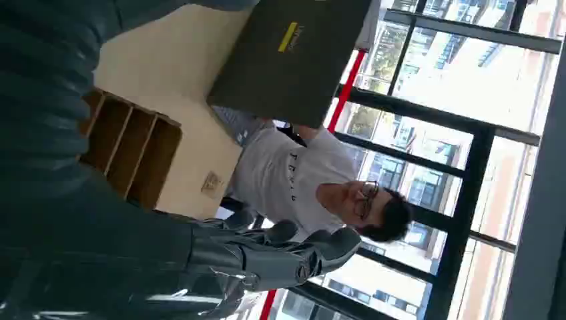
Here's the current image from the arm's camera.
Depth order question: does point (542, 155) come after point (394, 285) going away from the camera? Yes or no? No
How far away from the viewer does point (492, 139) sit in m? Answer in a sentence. In this image, the depth of point (492, 139) is roughly 3.12 m.
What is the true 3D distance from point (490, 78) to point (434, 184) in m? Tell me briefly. The 3D distance between point (490, 78) and point (434, 184) comes to 1.26 m.
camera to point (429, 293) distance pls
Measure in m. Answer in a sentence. Relative to the camera, point (429, 293) sits at a depth of 3.20 m.
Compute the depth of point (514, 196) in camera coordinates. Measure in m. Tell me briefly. The photo places point (514, 196) at a depth of 3.16 m.
